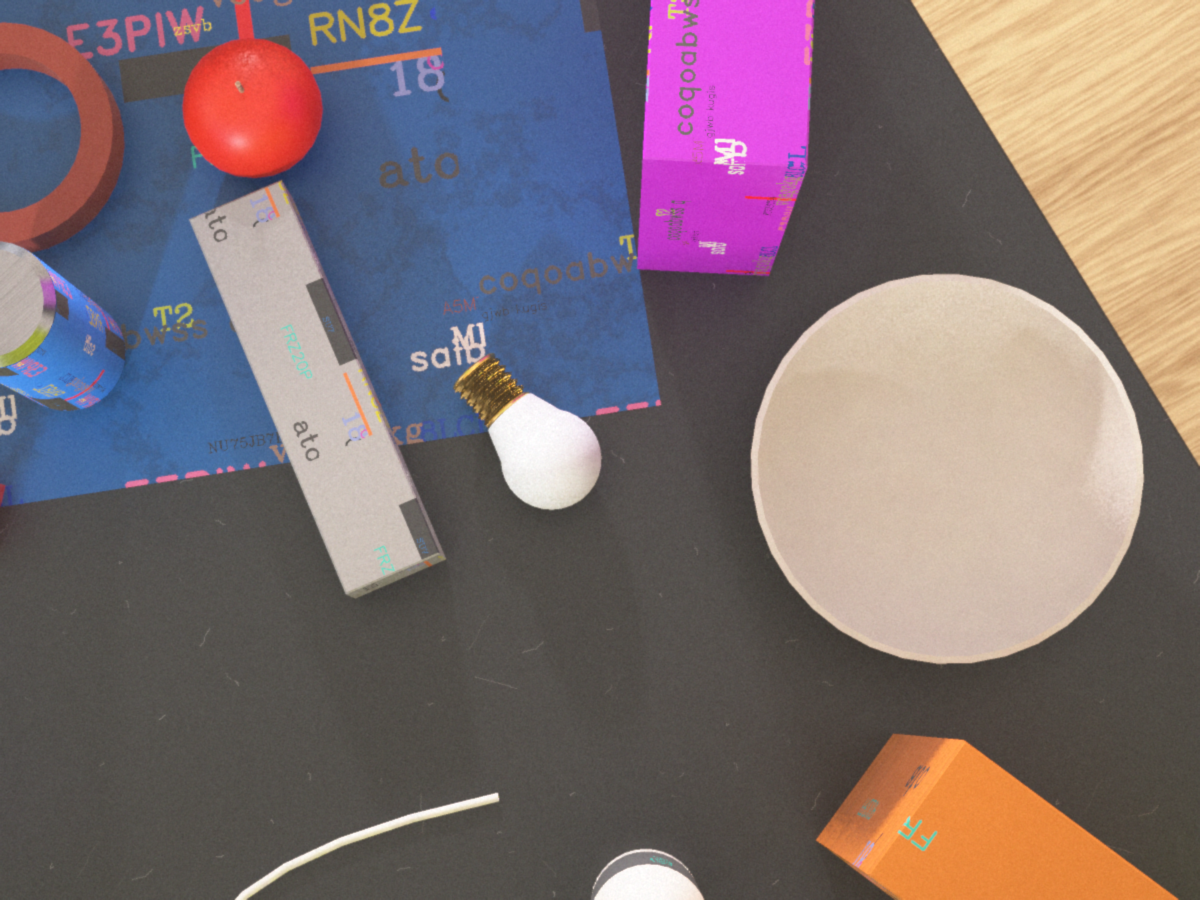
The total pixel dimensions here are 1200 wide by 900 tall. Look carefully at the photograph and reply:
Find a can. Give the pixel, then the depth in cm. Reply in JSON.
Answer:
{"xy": [54, 336], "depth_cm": 88.4}

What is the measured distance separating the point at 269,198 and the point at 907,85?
1.002ft

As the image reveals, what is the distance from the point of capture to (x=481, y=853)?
3.204 ft

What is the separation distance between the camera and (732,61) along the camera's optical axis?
31.85 inches

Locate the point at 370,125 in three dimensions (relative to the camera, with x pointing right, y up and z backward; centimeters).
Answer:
(-10.9, 15.4, -101.7)

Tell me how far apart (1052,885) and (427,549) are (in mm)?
322

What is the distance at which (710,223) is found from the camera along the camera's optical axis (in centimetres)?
90.5

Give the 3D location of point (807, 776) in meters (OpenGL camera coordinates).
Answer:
(0.095, -0.149, -0.980)

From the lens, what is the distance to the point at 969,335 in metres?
0.981

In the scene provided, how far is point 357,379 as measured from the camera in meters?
0.966

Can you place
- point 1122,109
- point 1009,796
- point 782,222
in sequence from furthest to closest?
point 1122,109
point 782,222
point 1009,796

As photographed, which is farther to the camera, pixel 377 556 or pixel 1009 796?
pixel 377 556

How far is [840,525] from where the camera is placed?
3.238 feet

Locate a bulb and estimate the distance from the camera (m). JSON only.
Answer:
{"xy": [532, 437], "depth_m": 0.956}

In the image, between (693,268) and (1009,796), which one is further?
(693,268)

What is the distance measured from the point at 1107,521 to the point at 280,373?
1.235ft

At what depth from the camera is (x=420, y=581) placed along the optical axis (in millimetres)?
992

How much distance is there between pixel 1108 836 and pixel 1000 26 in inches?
45.86

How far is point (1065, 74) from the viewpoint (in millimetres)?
1977
